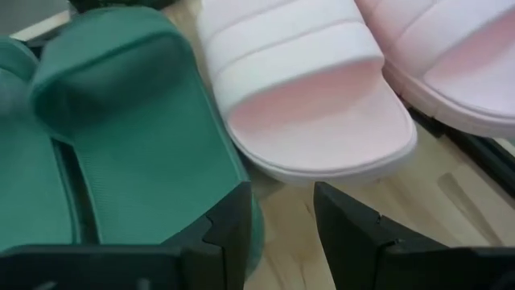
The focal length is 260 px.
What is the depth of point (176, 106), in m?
0.162
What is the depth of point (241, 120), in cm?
14.0
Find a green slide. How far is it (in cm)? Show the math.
Pixel: (121, 100)
Edges: (76, 152), (203, 86)
Size in the image = sqrt((203 - 76)**2 + (152 - 86)**2) = 143 px
Actual size ~ 8.9 cm
Depth = focal length * actual size / size in the image = 260 * 8.9 / 143 = 16.2 cm
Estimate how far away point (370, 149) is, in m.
0.126
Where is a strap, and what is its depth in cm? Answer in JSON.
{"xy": [456, 18], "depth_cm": 12.1}
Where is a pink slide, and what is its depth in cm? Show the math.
Pixel: (319, 123)
Edges: (222, 116), (382, 54)
Size in the image = sqrt((382 - 222)**2 + (116 - 54)**2) = 172 px
Actual size ~ 8.6 cm
Depth = focal length * actual size / size in the image = 260 * 8.6 / 172 = 13.0 cm
